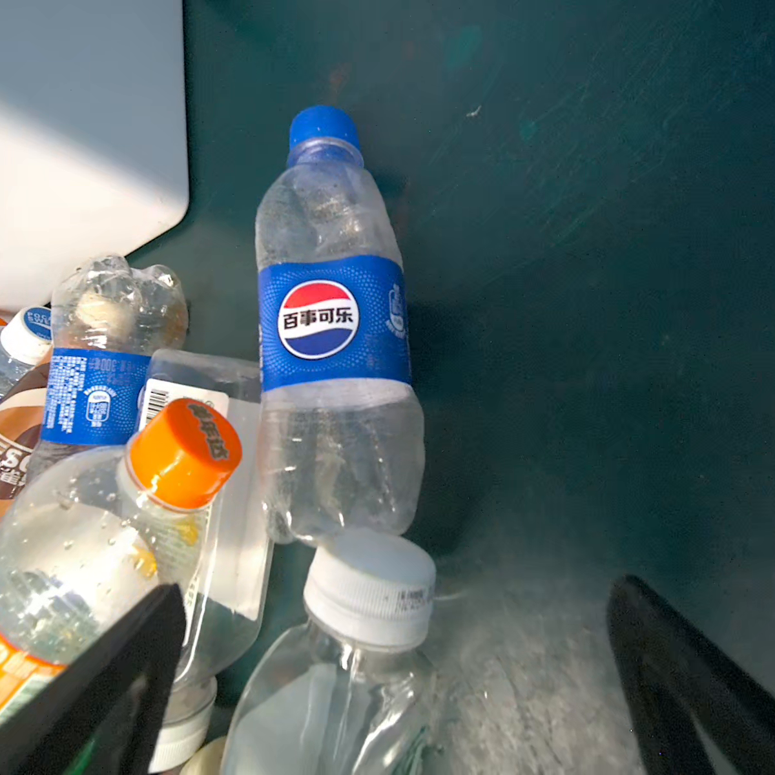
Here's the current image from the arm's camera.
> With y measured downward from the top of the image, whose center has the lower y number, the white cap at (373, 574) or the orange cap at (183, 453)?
the orange cap
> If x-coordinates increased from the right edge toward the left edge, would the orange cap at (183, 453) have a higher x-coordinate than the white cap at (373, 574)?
yes
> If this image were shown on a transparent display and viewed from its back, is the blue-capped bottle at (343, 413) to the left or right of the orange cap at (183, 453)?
left
